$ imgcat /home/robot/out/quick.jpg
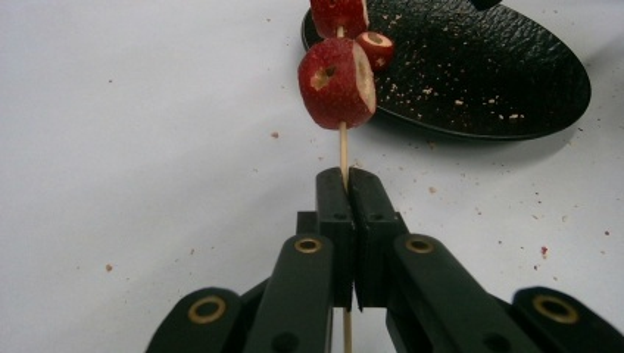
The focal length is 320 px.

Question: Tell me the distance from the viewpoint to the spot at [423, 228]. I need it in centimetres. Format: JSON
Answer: {"estimate_cm": 16.2}

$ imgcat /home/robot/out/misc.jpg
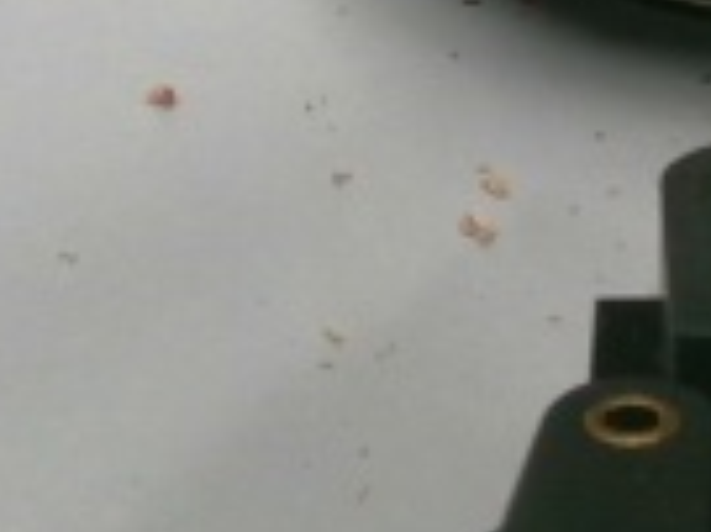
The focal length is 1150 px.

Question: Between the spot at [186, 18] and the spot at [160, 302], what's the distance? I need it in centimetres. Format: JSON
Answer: {"estimate_cm": 5.4}

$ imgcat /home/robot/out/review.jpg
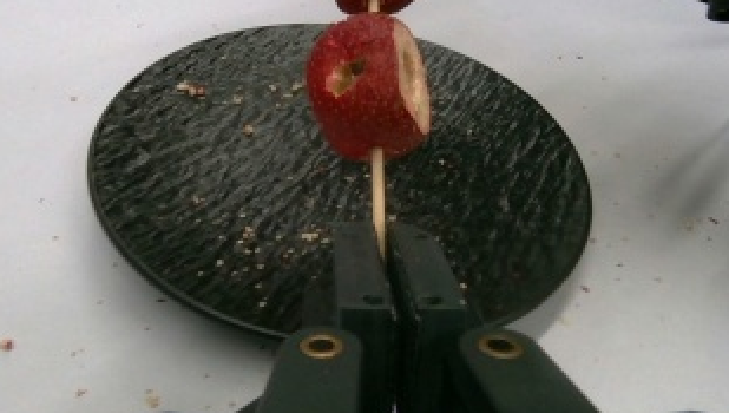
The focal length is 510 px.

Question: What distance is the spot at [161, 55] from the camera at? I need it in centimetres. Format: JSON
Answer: {"estimate_cm": 29.5}

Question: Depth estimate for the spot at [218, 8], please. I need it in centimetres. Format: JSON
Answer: {"estimate_cm": 34.6}

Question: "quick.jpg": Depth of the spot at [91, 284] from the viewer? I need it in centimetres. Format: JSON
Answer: {"estimate_cm": 13.2}

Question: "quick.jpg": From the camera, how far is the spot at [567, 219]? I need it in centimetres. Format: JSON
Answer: {"estimate_cm": 17.3}

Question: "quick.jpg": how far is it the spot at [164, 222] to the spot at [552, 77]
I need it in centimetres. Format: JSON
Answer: {"estimate_cm": 27.6}

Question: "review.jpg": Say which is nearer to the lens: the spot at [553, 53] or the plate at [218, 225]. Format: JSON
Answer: {"estimate": "plate at [218, 225]"}

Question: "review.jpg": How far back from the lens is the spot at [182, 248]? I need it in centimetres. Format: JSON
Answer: {"estimate_cm": 17.4}

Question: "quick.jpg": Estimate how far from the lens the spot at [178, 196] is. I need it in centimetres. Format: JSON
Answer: {"estimate_cm": 16.3}

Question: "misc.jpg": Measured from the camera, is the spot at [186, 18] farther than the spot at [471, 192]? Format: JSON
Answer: {"estimate": true}

